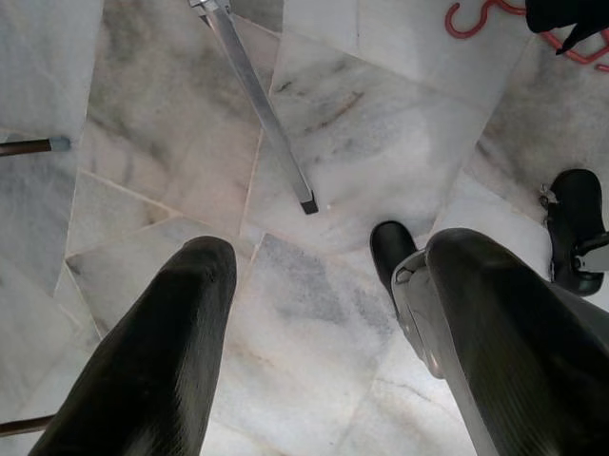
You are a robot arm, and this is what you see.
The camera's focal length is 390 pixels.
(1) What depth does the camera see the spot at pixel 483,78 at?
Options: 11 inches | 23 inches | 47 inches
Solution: 23 inches
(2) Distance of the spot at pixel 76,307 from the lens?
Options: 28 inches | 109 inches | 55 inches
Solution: 28 inches
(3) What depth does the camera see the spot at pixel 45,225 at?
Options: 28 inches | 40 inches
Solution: 28 inches
